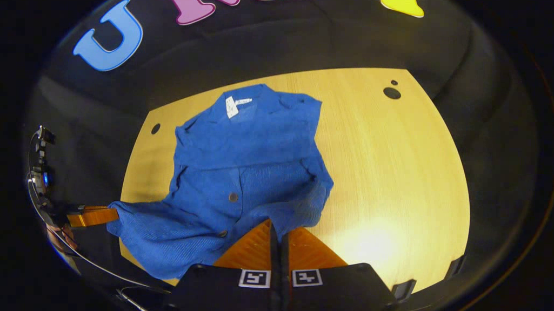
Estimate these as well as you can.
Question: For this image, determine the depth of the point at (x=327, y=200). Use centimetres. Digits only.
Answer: 32.1

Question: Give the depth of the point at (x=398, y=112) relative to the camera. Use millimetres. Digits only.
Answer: 378

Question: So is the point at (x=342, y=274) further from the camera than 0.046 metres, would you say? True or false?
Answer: true

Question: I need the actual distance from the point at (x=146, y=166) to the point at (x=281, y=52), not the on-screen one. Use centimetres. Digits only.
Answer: 62.6

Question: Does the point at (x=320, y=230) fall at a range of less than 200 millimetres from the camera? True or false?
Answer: false

